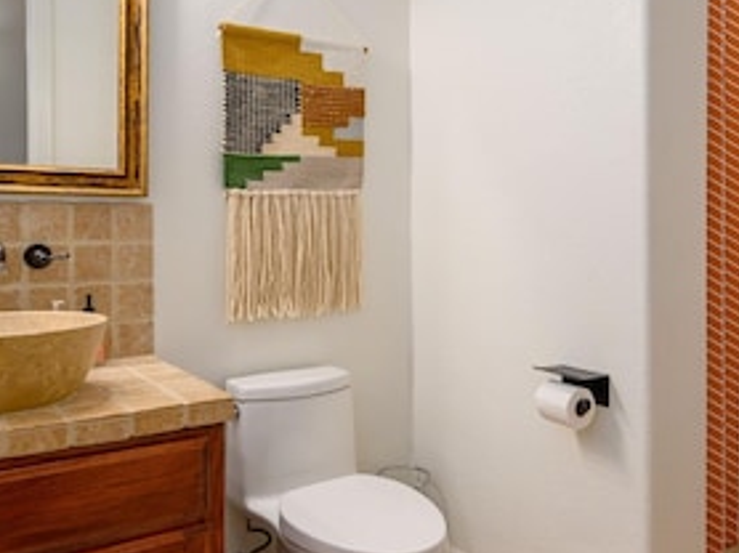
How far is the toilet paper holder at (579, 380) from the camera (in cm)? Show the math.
Edge pixels: (537, 365), (608, 406)
Actual size ≈ 19.7 cm
Size in pixels = √((608 − 537)² + (406 − 365)²) = 82 px
Focal length ≈ 680 px
Depth = focal length × actual size / size in pixels = 680 × 19.7 / 82 = 163.4 cm
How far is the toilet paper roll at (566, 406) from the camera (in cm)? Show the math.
Edge pixels: (534, 393), (596, 414)
Actual size ≈ 15.3 cm
Size in pixels = √((596 − 534)² + (414 − 393)²) = 65 px
Depth = focal length × actual size / size in pixels = 680 × 15.3 / 65 = 160.1 cm
